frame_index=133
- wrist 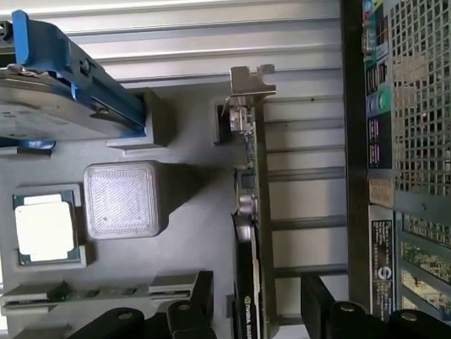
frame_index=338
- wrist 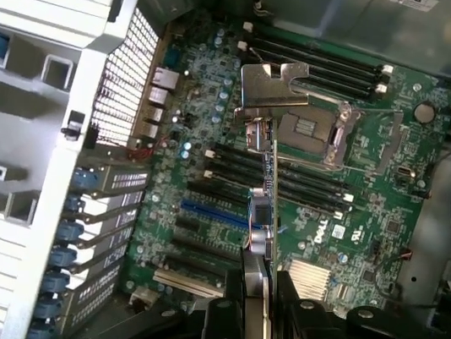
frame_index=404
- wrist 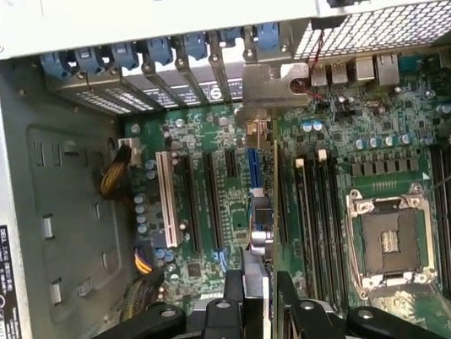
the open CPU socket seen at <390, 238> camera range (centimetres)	29.6
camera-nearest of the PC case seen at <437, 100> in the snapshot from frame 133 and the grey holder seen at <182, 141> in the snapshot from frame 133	PC case
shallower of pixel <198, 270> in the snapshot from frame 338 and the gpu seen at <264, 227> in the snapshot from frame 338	gpu seen at <264, 227> in the snapshot from frame 338
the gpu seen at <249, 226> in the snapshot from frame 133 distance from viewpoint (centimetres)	18.8
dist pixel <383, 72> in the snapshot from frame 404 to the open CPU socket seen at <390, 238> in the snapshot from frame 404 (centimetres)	14.6
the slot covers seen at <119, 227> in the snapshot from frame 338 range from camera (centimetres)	32.1
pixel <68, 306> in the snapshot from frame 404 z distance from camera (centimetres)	20.1
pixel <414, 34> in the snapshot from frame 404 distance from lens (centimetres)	23.3
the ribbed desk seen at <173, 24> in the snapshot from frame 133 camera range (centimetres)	26.9
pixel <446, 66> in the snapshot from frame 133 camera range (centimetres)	15.1
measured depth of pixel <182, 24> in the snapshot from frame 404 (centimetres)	15.6
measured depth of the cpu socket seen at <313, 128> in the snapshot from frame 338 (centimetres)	34.7
